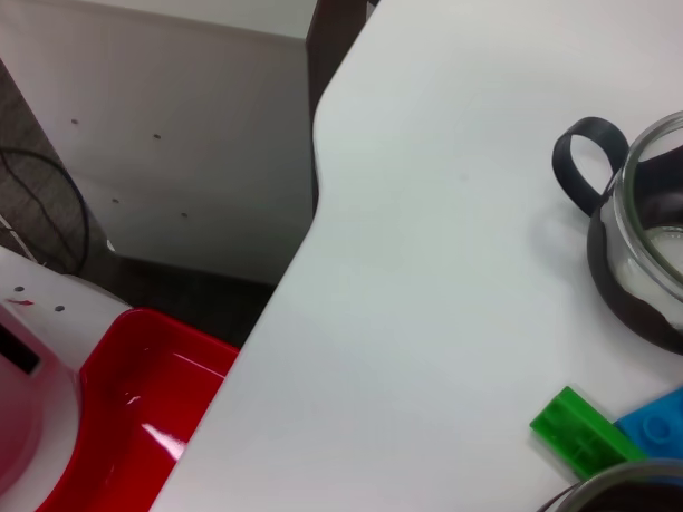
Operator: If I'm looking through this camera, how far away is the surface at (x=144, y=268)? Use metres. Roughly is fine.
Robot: Around 1.07 m.
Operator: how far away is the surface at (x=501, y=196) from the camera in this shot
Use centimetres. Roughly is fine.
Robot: Around 26 cm.
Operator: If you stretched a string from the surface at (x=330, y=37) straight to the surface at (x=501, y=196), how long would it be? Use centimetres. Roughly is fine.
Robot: Around 46 cm.
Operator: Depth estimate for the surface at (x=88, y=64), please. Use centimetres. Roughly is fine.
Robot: Around 65 cm.
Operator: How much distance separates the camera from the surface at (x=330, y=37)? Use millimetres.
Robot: Around 671 mm.
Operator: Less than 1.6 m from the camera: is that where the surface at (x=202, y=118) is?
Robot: Yes.
